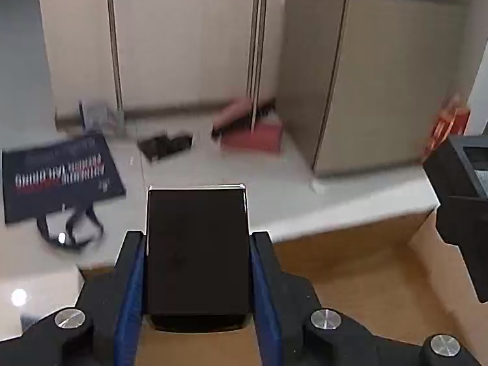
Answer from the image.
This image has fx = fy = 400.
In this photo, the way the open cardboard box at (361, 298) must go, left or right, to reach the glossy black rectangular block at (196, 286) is left.
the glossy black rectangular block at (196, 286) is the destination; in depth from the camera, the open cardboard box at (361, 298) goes closer
